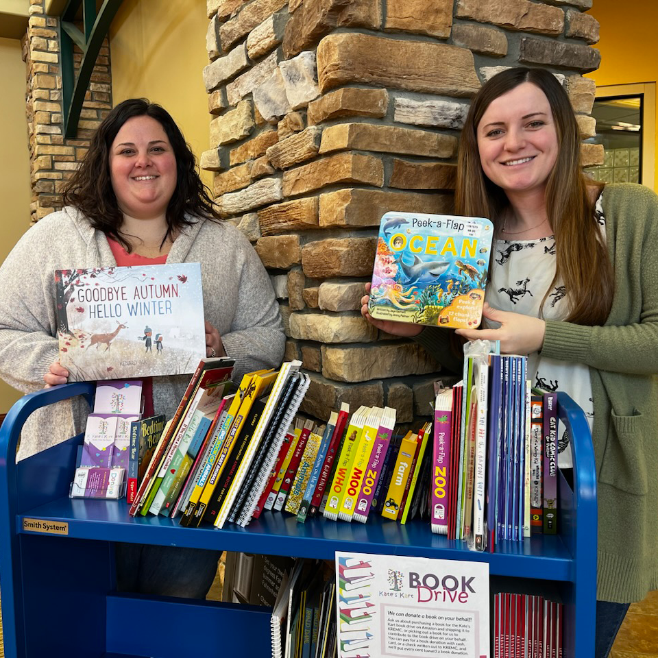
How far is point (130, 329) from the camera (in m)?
1.465
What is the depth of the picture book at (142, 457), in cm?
141.7
